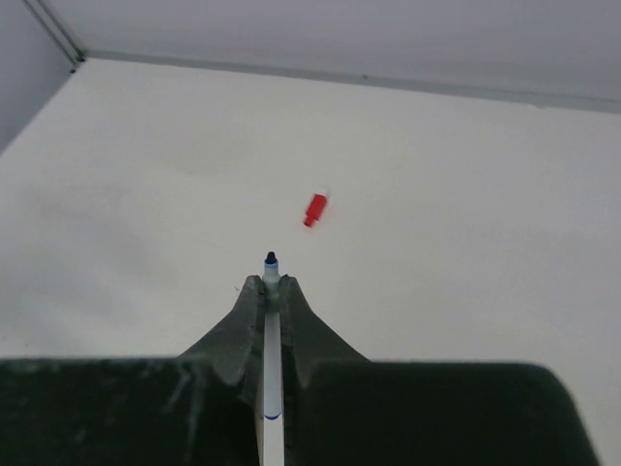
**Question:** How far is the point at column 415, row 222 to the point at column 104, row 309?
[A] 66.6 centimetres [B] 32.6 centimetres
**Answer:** [B]

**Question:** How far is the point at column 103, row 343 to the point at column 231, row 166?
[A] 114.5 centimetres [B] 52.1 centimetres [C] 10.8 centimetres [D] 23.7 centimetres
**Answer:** [D]

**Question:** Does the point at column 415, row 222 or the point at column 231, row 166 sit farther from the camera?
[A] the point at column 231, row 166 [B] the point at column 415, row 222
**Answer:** [A]

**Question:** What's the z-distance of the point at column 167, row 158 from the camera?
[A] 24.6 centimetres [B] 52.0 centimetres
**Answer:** [B]

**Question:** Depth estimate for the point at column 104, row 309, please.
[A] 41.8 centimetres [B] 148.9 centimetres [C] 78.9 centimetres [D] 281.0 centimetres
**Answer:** [A]

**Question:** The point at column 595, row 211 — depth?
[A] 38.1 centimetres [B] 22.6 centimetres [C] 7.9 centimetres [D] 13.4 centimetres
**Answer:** [A]

